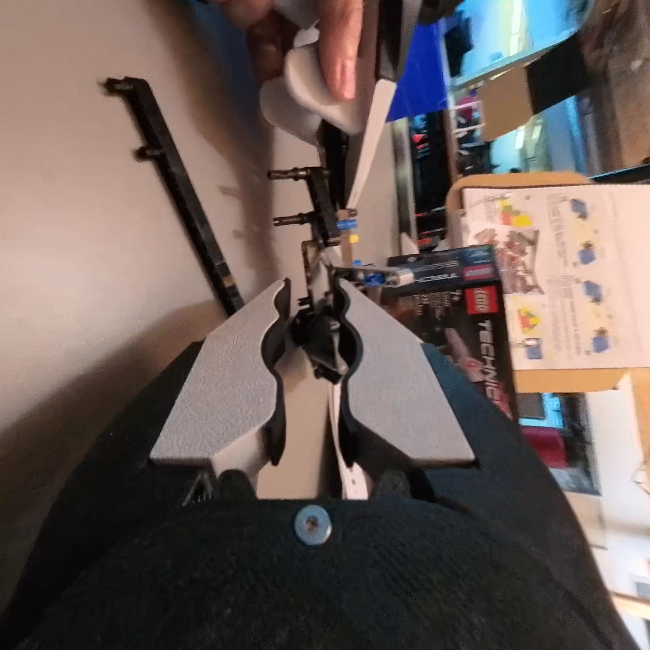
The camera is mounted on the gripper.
Need depth of the surface at (293, 2) from the camera. Use millimeters. Just the number.
Answer:
145
How far off is the surface at (368, 110) from the surface at (635, 81)? Use millimeters. Just the number.
Answer:
7281
From the camera's point of view, is the surface at (368, 110) or the surface at (635, 81) farther away?
Answer:
surface at (635, 81)
